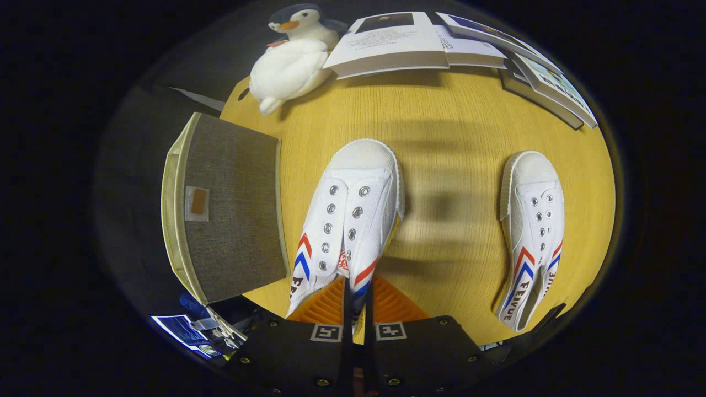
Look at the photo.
**Distance of the surface at 495,263 from the lens (centimeters)? Answer in JSON.**
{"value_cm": 15.8}

**Tell me the distance from the viewpoint to the surface at 474,160. Use centimeters. Answer in JSON.**
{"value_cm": 16.7}

**Quick one: depth of the surface at 295,153 (centimeters)? Answer in JSON.**
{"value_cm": 25.8}

**Find the distance between the surface at 405,128 and the surface at 495,263. Use centimeters. Answer in JSON.**
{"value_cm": 21.7}

